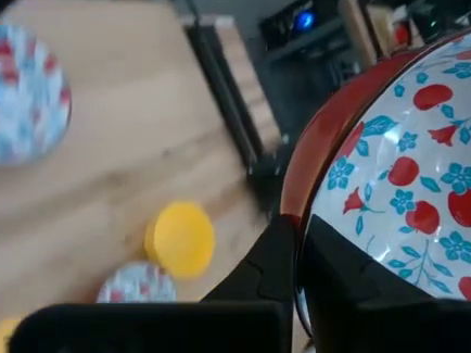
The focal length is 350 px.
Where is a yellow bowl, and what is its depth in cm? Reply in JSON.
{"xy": [180, 239], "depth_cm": 55.7}
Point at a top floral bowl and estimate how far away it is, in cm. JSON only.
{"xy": [438, 184], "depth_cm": 15.7}
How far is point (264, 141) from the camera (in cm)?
84.3
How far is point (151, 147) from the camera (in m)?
0.599
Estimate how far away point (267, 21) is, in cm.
264.4
